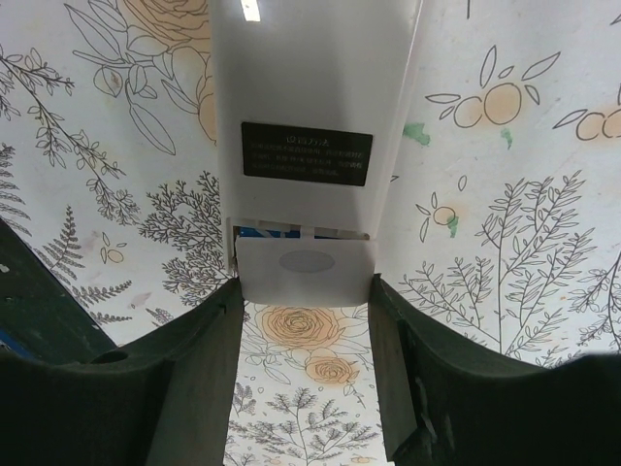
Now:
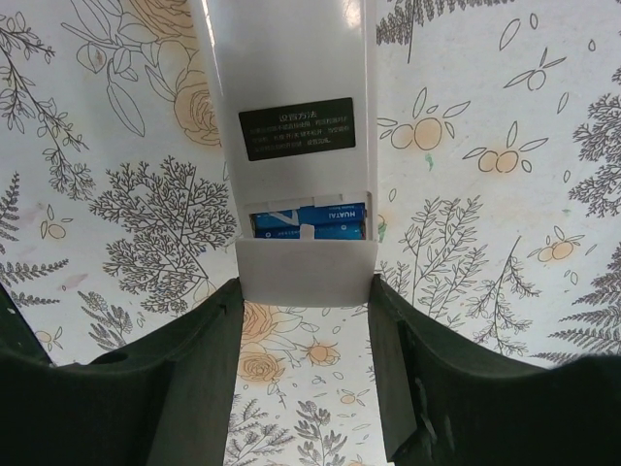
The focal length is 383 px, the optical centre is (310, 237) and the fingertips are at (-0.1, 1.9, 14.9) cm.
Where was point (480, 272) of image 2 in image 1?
[586, 260]
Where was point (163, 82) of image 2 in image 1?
[183, 94]
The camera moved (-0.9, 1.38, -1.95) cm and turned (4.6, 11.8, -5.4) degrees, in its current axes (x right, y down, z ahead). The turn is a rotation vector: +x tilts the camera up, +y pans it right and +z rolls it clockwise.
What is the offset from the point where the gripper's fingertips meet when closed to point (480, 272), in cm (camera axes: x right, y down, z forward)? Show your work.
Same point in image 1: (586, 260)
Lens distortion: small
Without the rotation = (586, 260) rotated by (-4.6, -11.8, 5.4) degrees = (478, 307)
Shift in y = 307 - 272 = 35 px
Pixels from centre = 307 - 237 = 70 px
Depth = (focal length × move down - pixels from centre × move ahead) / shift = (383 × 1.38 - 70 × (-1.95)) / 35 = (528.54 - (-136.5)) / 35 = 665.04 / 35 = 19.0 cm
Right of the camera = (x - centre x) × depth / focal length = (480 - 310) × 19.0 / 383 = 8.4 cm
Down from the camera = (y - centre y) × depth / focal length = (272 - 237) × 19.0 / 383 = 1.7 cm
Offset = (right, down, depth) - fingertips = (8.4, 1.7, 19.0) - (-0.1, 1.9, 14.9) = (8.5, -0.2, 4.1) cm
Between the fingers? no
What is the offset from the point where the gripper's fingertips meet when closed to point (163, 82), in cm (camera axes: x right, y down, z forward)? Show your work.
Same point in image 1: (183, 94)
Lens distortion: small
Without the rotation = (183, 94) rotated by (-4.6, -11.8, 5.4) degrees = (107, 101)
Shift in x = 107 - 163 = -56 px
Pixels from centre = 107 - 310 = -203 px
Depth = (focal length × move right - pixels from centre × move ahead) / shift = (383 × (-0.9) - (-203) × (-1.95)) / (-56) = (-344.7 - 395.85) / (-56) = -740.55 / (-56) = 13.2 cm
Right of the camera = (x - centre x) × depth / focal length = (163 - 310) × 13.2 / 383 = -5.1 cm
Down from the camera = (y - centre y) × depth / focal length = (82 - 237) × 13.2 / 383 = -5.3 cm
Offset = (right, down, depth) - fingertips = (-5.1, -5.3, 13.2) - (-0.1, 1.9, 14.9) = (-5.0, -7.2, -1.7) cm
Between the fingers? no
